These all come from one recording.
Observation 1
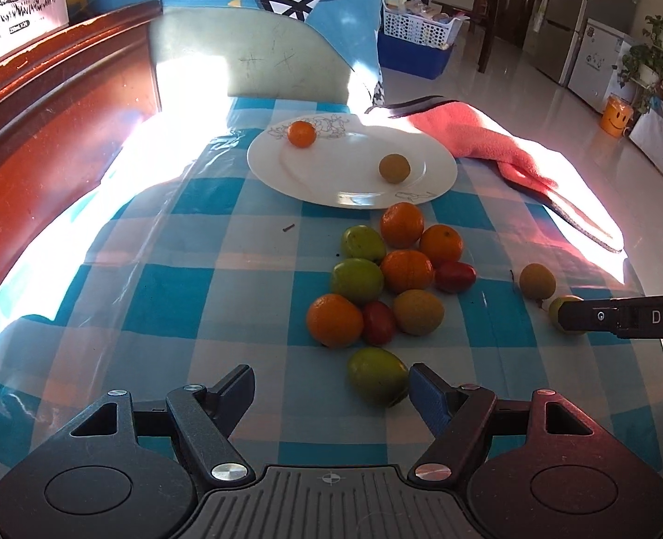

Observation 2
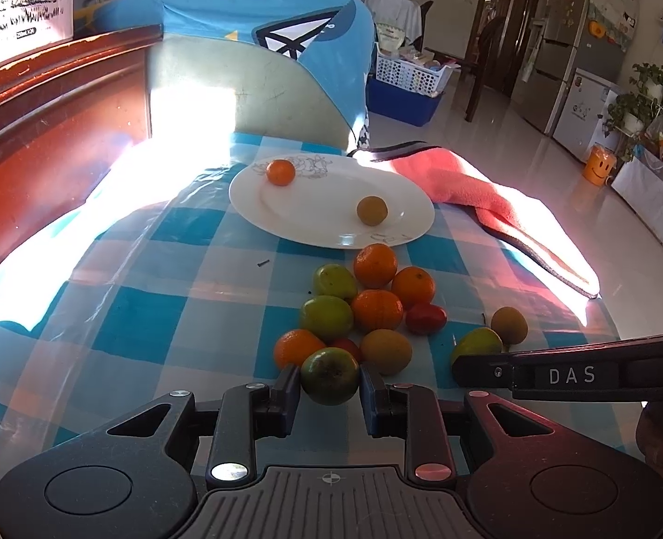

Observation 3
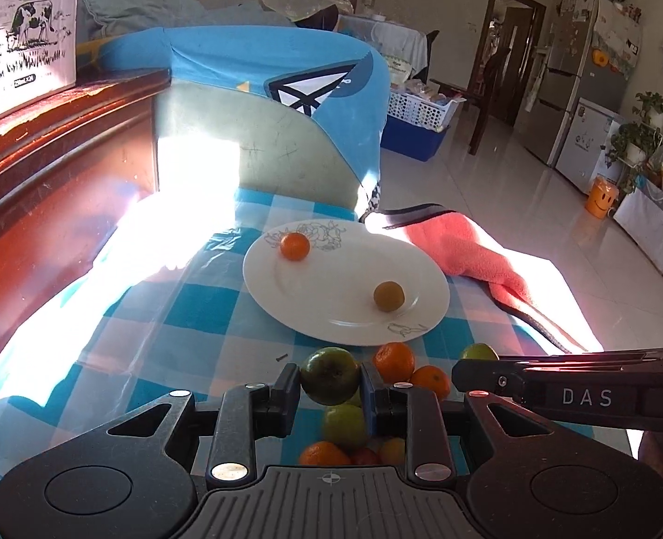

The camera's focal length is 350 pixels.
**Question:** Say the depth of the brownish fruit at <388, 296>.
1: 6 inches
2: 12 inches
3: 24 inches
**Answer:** 2

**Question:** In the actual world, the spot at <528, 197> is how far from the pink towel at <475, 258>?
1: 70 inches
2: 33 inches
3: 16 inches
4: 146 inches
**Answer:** 1

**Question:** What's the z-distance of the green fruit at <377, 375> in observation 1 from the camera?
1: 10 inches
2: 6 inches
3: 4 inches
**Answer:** 2

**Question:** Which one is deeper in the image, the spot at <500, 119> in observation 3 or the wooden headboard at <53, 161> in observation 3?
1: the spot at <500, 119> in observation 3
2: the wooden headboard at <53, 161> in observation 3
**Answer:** 1

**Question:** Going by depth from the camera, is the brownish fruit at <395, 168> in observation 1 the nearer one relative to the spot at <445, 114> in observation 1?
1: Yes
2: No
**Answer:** 1

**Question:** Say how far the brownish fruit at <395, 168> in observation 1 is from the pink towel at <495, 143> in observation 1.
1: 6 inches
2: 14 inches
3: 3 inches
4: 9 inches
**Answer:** 1

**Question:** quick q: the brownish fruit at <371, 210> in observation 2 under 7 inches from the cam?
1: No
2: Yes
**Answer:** 1

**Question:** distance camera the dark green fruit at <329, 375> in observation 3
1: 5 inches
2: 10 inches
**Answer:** 1

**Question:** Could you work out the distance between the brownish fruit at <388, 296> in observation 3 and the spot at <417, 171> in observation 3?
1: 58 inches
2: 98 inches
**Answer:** 1

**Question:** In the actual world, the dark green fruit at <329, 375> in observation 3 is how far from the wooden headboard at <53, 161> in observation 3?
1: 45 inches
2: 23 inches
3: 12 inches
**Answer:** 3

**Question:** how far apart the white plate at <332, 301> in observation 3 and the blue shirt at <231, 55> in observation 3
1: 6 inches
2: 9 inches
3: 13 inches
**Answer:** 3

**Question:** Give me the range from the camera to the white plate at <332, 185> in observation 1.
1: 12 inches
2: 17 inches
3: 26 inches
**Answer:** 1

